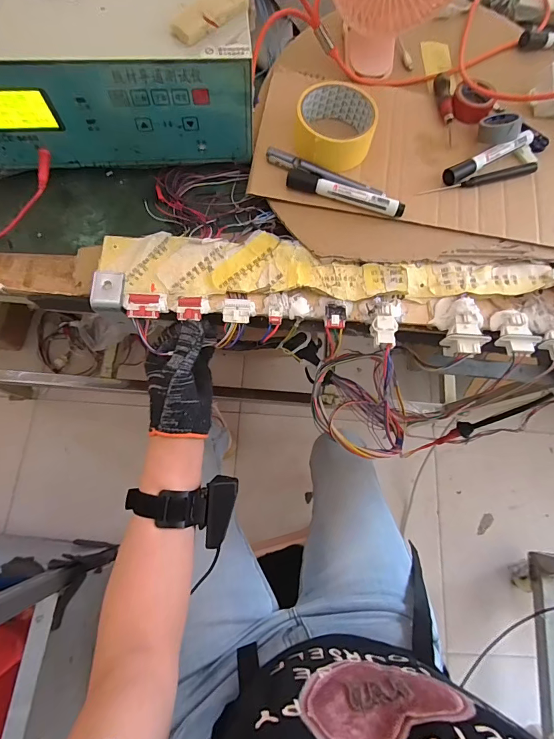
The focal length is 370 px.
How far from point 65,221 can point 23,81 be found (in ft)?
0.424

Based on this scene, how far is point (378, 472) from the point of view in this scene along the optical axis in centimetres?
113.4

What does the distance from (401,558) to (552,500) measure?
2.650 ft

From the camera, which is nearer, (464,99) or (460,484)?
(464,99)

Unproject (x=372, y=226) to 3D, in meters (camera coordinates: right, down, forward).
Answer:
(0.108, -0.161, 0.421)

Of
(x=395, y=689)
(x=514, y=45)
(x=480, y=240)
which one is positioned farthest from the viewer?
(x=514, y=45)

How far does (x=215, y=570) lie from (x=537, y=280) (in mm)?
539

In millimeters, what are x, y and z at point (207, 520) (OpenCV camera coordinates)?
(-73, 157, 394)

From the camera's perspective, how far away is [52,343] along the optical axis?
1169mm

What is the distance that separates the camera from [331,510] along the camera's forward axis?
670 millimetres

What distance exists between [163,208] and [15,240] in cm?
16.5

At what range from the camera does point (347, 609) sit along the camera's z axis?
507 mm

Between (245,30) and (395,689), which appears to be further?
(245,30)

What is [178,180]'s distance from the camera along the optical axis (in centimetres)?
44.7

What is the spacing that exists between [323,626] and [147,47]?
0.637 m

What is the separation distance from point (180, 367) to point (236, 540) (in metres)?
0.332

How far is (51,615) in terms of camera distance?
0.686m

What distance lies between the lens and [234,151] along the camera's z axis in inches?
16.64

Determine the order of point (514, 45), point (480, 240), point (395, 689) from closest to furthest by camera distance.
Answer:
point (395, 689) < point (480, 240) < point (514, 45)

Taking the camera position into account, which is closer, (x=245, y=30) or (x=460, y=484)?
(x=245, y=30)

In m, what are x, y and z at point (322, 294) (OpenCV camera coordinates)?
(0.048, -0.078, 0.392)

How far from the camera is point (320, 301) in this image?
394 millimetres

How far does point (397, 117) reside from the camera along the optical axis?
0.461m
